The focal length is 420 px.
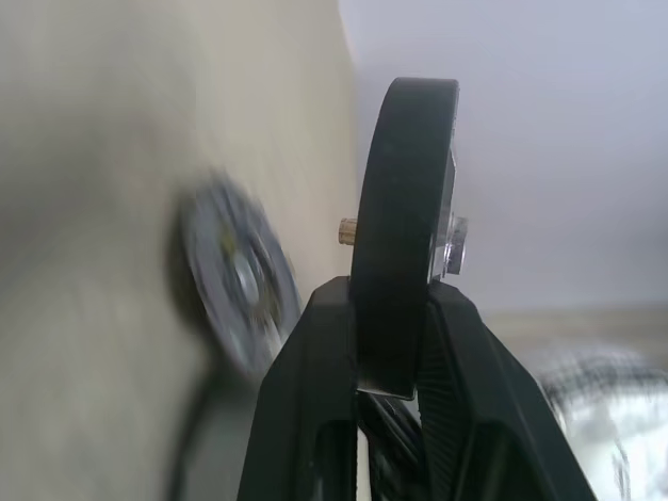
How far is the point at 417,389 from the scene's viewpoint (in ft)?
0.279

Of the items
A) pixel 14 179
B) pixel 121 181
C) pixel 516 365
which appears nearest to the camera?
pixel 516 365

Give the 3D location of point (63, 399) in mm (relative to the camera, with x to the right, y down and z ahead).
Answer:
(-70, 39, 108)

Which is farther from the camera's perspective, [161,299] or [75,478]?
[161,299]

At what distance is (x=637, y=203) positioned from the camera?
32.07 inches

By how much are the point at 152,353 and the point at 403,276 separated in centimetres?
10.5

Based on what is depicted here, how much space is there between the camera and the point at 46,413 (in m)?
0.103

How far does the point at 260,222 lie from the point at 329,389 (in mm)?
171

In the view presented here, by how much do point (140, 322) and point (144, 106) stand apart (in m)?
0.079

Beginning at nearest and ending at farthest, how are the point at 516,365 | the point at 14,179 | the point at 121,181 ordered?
the point at 516,365
the point at 14,179
the point at 121,181

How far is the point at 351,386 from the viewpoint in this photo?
6.3 cm

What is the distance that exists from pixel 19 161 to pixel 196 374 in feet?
0.331

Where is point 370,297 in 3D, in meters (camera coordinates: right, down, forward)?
(0.007, 0.009, 0.081)

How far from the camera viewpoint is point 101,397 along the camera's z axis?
12.0 centimetres

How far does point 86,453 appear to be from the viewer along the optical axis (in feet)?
0.374

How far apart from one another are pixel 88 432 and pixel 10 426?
0.023 metres

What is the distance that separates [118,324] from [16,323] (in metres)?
0.034

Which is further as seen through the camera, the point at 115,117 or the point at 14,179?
the point at 115,117

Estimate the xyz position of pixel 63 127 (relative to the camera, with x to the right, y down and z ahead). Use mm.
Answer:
(-75, -34, 115)

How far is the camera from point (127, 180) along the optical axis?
0.141 metres

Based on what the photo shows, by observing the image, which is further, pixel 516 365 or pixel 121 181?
pixel 121 181

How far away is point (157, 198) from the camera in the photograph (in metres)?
0.157

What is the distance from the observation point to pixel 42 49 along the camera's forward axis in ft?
0.362
